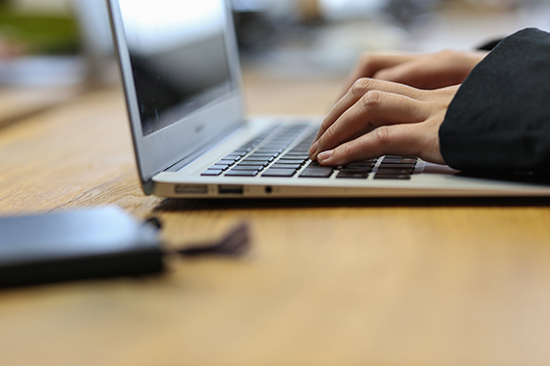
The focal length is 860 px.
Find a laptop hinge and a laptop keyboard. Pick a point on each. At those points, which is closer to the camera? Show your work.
Laptop hinge: pixel (202, 149), depth ≈ 52.2 cm
Laptop keyboard: pixel (298, 161), depth ≈ 46.4 cm
Depths: 46.4 < 52.2
Closer to the camera: laptop keyboard
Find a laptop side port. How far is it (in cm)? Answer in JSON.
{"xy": [191, 188], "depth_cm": 43.3}
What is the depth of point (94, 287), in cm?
34.7
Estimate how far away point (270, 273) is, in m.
0.359
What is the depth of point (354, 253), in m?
0.374
